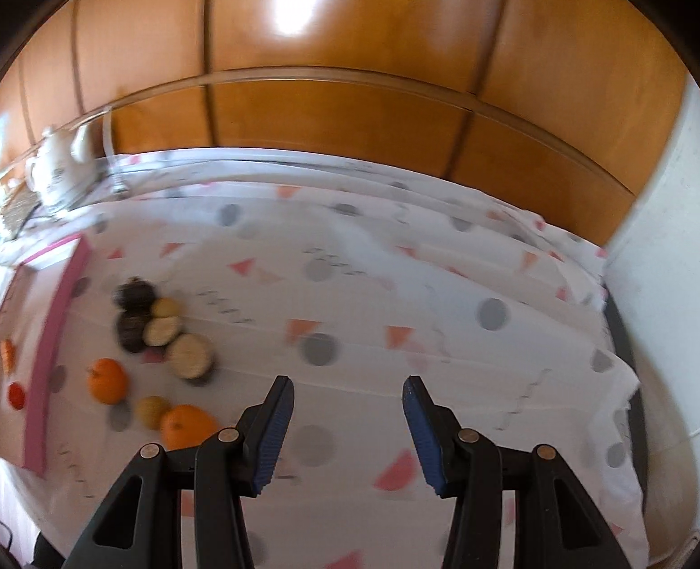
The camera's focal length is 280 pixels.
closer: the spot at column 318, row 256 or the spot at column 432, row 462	spot at column 432, row 462
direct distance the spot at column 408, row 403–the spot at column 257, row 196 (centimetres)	28.9
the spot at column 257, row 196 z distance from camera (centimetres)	30.7
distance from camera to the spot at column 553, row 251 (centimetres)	31.1
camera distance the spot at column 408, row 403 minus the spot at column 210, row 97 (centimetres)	-21.8
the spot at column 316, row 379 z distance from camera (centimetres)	20.3
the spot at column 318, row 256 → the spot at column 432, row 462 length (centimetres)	24.0
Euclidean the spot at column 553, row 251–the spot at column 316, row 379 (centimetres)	35.2
